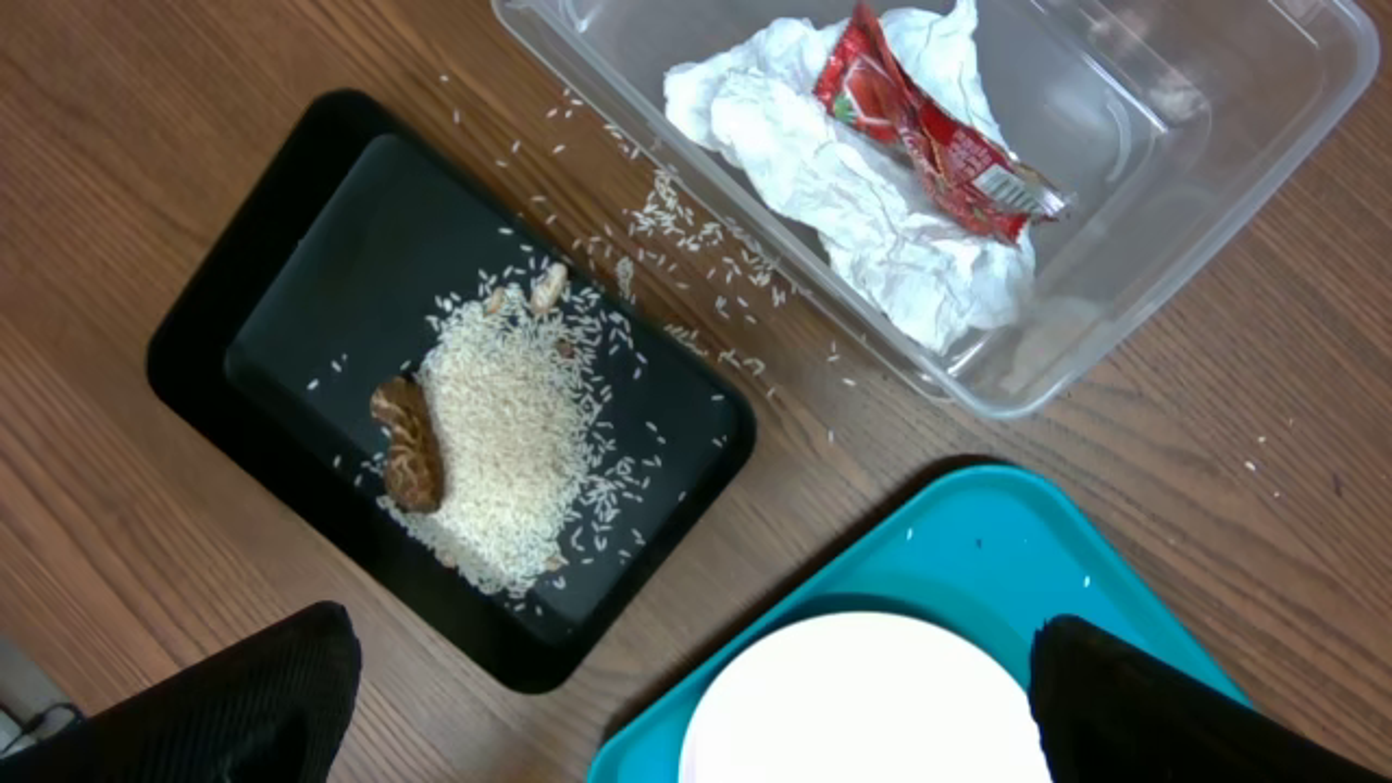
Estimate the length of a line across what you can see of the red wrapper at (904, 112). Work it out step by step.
Actual size ≈ 11.6 cm
Edge pixels: (836, 47), (1022, 227)
Size in the image = sqrt((1022 - 836)^2 + (227 - 47)^2) = 259 px
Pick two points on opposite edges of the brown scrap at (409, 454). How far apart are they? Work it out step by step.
Actual size ≈ 7.0 cm
Edge pixels: (395, 379), (421, 512)
Size in the image = sqrt((421 - 395)^2 + (512 - 379)^2) = 136 px
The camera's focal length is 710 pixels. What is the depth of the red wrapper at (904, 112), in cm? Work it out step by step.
Distance from the camera = focal length * actual size / size in the image = 710 * 11.6 / 259 = 31.8 cm
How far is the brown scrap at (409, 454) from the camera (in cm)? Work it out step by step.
Distance from the camera = focal length * actual size / size in the image = 710 * 7.0 / 136 = 36.5 cm
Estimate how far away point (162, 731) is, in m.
0.062
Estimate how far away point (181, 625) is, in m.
0.400
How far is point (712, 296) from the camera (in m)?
0.363
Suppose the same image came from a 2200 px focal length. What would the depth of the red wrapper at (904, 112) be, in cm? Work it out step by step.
Distance from the camera = focal length * actual size / size in the image = 2200 * 11.6 / 259 = 98.5 cm
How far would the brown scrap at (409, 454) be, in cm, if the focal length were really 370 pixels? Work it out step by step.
Distance from the camera = focal length * actual size / size in the image = 370 * 7.0 / 136 = 19.0 cm
